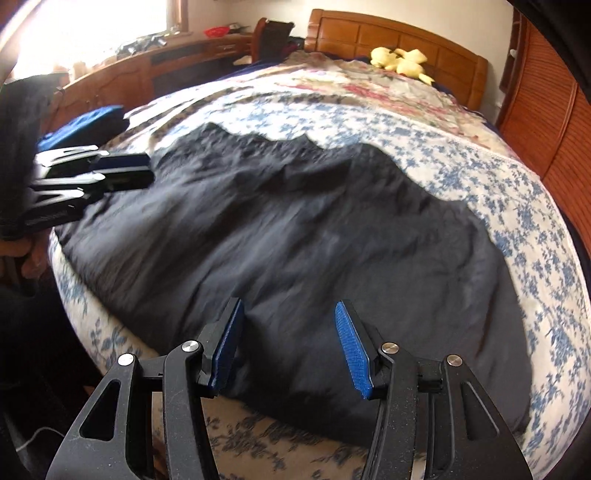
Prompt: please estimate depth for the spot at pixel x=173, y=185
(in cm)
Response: 21.0 cm

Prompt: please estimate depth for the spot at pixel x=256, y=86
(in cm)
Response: 68.2 cm

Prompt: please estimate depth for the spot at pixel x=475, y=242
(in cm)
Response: 19.4 cm

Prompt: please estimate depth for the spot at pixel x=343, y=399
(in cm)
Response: 10.7 cm

